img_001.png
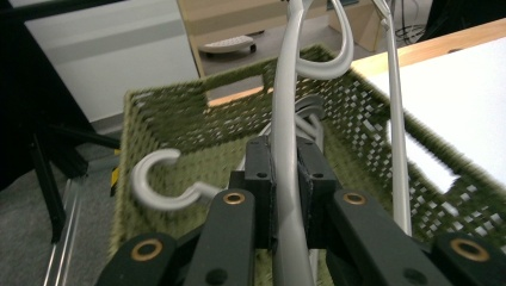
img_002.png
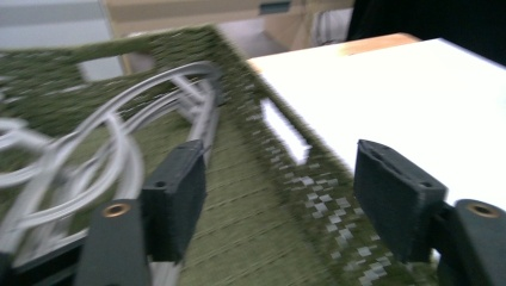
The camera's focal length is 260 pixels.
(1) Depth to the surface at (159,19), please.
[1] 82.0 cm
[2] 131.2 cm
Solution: [2] 131.2 cm
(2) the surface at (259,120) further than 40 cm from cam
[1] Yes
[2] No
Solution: [2] No
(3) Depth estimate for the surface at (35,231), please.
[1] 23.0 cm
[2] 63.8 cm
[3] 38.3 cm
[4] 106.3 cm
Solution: [1] 23.0 cm
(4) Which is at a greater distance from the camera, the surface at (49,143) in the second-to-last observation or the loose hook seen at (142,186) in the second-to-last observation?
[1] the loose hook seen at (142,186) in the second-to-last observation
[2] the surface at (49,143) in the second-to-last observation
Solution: [2] the surface at (49,143) in the second-to-last observation
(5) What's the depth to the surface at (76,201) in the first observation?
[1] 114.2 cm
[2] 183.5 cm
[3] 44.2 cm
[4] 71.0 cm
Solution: [1] 114.2 cm
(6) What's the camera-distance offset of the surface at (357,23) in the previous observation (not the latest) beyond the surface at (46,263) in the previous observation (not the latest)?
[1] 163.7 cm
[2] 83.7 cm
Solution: [2] 83.7 cm
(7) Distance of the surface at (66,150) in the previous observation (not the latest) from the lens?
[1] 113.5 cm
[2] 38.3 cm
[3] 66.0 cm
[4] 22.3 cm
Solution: [1] 113.5 cm
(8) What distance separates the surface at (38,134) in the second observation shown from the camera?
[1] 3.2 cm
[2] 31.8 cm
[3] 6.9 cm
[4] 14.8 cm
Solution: [2] 31.8 cm
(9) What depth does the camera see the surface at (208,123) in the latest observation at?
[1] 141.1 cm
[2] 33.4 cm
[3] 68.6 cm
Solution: [2] 33.4 cm
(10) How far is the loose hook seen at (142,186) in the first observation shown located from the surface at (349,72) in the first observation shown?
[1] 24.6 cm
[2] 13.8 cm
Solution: [1] 24.6 cm
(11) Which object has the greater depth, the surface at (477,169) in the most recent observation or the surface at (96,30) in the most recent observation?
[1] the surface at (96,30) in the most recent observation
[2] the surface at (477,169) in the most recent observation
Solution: [1] the surface at (96,30) in the most recent observation
